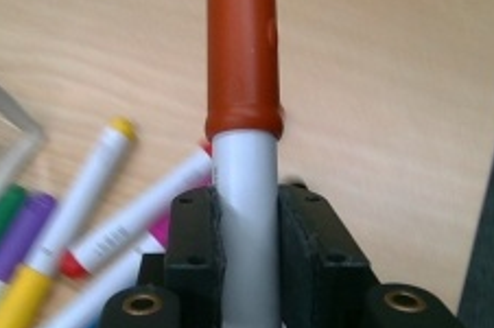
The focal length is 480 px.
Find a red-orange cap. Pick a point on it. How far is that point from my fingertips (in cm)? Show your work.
Where the fingertips would meet: pixel (244, 220), depth ≈ 11.2 cm
Red-orange cap: pixel (245, 121), depth ≈ 10.7 cm
Ahead = object depth − fingertip depth = 10.7 − 11.2 = -0.5 cm
Right of the fingertips ≈ 0.0 cm
Down from the fingertips ≈ -2.3 cm
Total distance = √(ahead² + right² + down²) = √((-0.5)² + 0.0² + (-2.3)²) = 2.4 cm
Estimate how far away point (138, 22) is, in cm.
29.0
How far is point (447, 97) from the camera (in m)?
0.251
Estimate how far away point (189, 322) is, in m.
0.077
